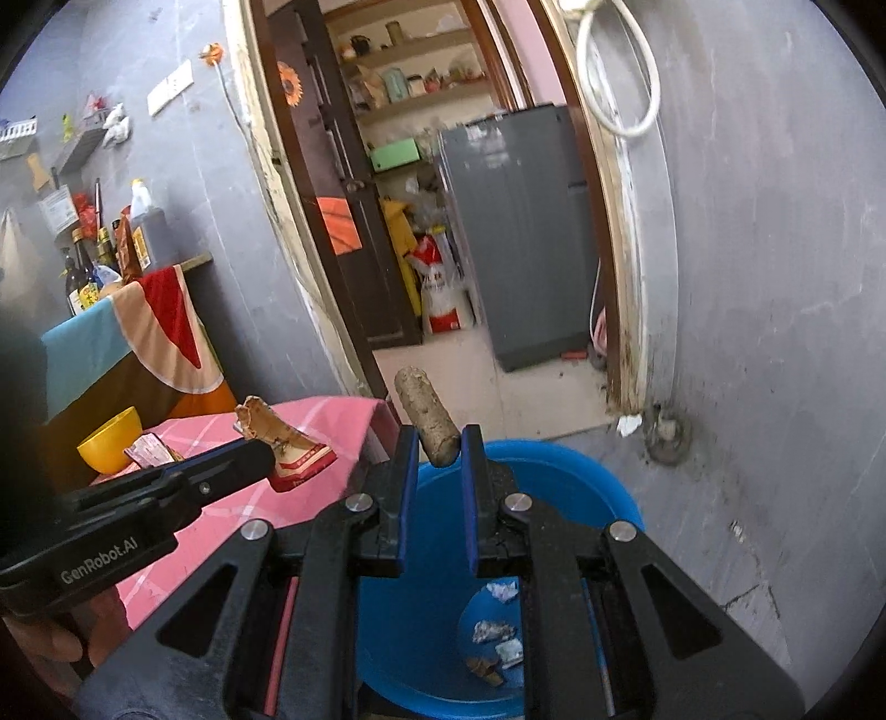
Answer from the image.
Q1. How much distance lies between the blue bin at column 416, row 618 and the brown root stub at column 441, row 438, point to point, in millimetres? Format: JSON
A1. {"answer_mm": 353}

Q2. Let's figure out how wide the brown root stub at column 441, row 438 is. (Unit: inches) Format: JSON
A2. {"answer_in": 0.5}

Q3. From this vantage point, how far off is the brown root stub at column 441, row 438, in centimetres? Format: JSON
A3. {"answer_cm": 11.1}

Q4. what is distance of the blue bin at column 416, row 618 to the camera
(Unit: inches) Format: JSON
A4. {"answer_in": 12.3}

